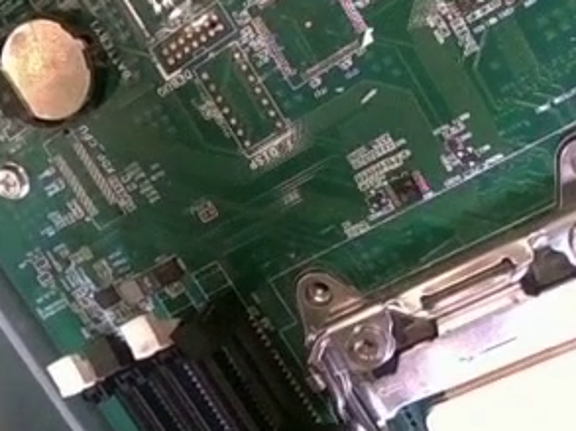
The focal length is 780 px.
sensor-to-cpu cover located at column 409, row 339 distance: 15.0 centimeters
point column 142, row 372 camera range: 15.5 centimeters
camera-to-point column 99, row 278 distance: 16.7 centimeters
lens-to-point column 152, row 422 distance: 17.0 centimeters
point column 183, row 351 depth: 14.5 centimeters
